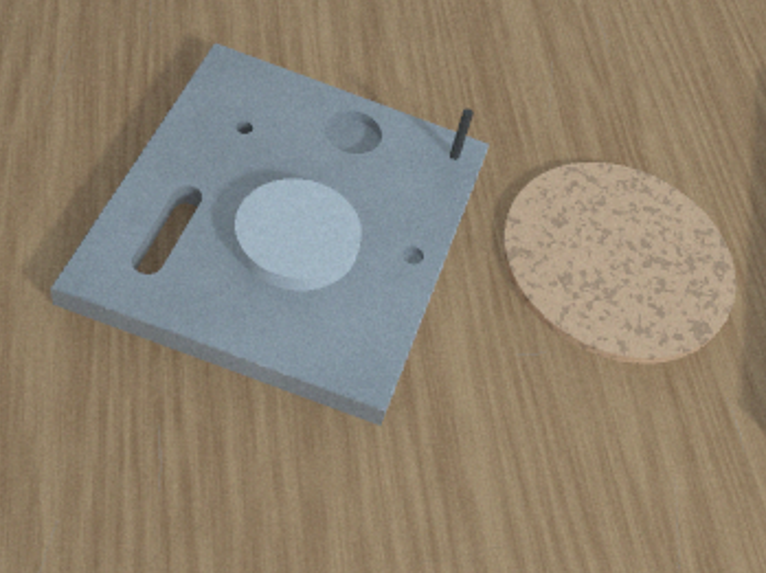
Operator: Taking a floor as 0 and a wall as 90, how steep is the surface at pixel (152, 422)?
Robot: 0 deg.
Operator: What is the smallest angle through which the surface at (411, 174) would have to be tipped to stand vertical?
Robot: 90 deg.
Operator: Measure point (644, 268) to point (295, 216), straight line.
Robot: 14 cm.
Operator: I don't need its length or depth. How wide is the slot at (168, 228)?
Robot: 1 cm.
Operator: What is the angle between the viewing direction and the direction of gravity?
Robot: 36 deg.
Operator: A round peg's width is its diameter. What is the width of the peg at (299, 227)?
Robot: 5 cm.
